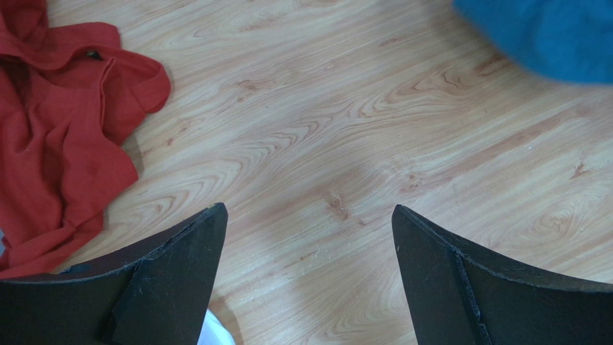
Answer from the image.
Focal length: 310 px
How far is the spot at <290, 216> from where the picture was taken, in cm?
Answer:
34.8cm
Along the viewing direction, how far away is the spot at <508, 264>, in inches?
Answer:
3.2in
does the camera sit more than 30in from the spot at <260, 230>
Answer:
no
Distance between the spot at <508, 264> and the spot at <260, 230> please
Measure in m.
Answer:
0.287m
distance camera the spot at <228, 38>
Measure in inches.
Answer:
15.3in
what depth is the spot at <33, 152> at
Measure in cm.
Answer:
29.9cm
